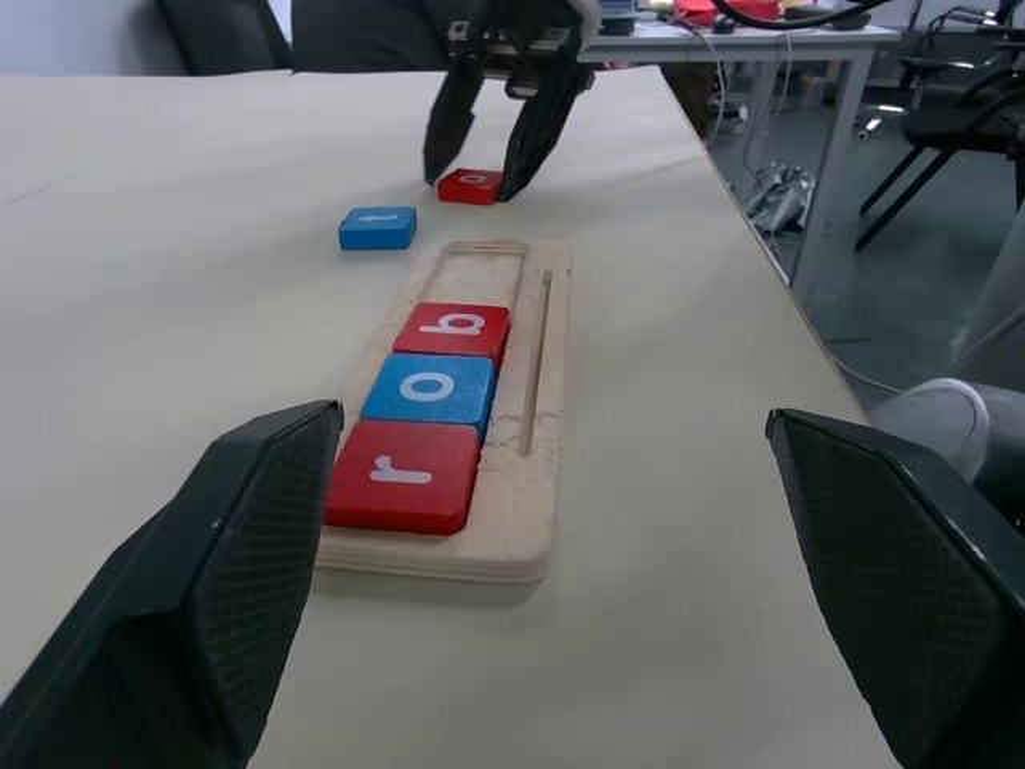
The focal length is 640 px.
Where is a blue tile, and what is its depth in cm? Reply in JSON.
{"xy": [418, 388], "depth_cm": 15.6}
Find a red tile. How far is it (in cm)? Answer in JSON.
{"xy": [404, 476], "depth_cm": 13.0}
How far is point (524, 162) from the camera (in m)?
0.299
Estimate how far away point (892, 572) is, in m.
0.069
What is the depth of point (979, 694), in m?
0.058
